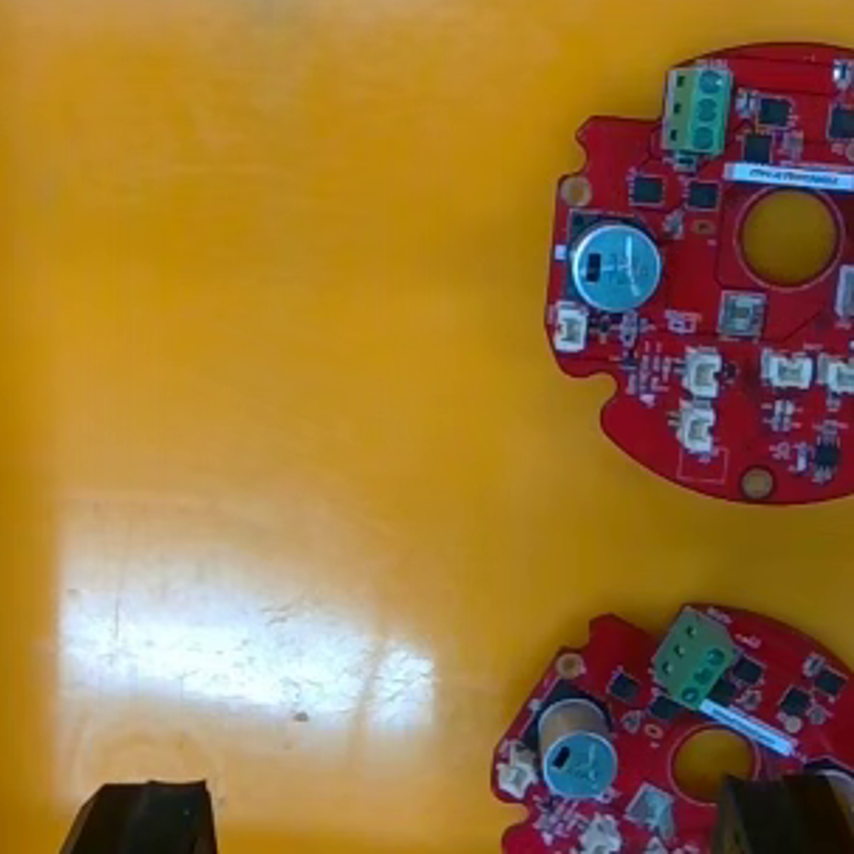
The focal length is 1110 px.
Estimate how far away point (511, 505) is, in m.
0.245
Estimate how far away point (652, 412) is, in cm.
22.3
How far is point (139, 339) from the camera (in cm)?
23.9
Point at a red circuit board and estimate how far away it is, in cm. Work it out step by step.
Position in the image: (849, 133)
Endpoints: (758, 499), (811, 45)
Size in pixels = √((811 - 758)² + (499 - 45)²) = 457 px
Actual size ≈ 9.1 cm
Distance = focal length · actual size / size in pixels = 1110 · 9.1 / 457 = 22.1 cm
